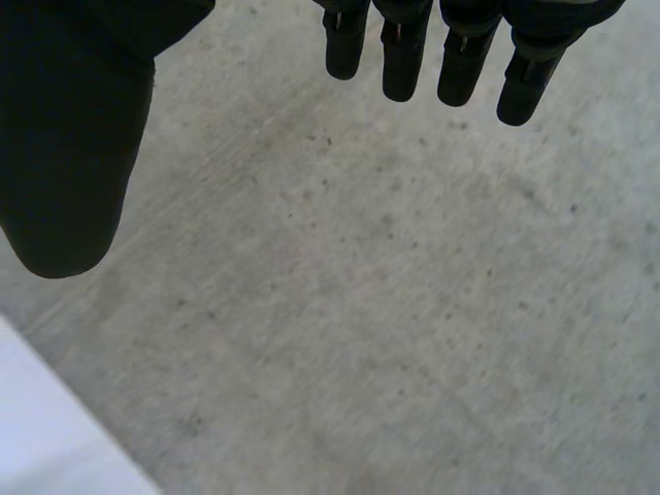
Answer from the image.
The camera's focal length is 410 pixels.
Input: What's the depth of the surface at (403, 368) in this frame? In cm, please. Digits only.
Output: 48.3
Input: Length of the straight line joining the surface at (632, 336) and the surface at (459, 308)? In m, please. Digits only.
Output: 0.230
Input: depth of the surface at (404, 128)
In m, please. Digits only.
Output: 0.543
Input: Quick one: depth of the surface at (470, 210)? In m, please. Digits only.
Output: 0.529
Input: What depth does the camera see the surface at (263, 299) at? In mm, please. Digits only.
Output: 486
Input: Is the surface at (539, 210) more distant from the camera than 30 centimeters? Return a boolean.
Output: True
